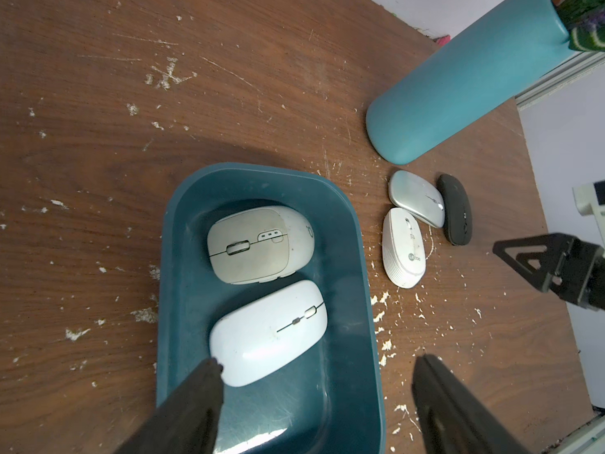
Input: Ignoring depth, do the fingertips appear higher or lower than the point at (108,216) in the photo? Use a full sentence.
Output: In the photo, the fingertips appear lower than the point at (108,216).
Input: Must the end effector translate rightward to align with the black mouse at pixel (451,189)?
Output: Yes
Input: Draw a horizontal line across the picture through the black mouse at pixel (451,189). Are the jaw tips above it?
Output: No.
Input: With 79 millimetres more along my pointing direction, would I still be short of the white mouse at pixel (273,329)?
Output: Yes
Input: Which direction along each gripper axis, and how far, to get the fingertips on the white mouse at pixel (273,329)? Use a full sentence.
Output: In the end effector's frame, the offset from the fingertips to the white mouse at pixel (273,329) is 3.3 centimetres left, 9.4 centimetres down and 10.1 centimetres forward.
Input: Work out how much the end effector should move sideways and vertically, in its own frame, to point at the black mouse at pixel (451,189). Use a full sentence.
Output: To line the gripper up with the black mouse at pixel (451,189) in its own frame, it should move 21.5 centimetres right and 7.5 centimetres down.
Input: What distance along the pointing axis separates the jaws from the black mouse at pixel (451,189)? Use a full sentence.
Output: The approach-axis offset between the TCP and the black mouse at pixel (451,189) is 34.0 centimetres.
